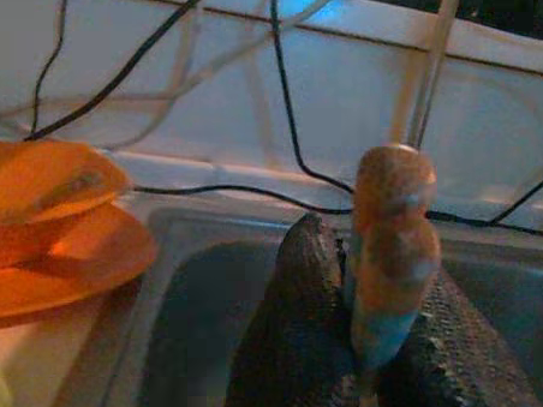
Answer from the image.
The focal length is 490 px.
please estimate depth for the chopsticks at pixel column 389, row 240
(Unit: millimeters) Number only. 56
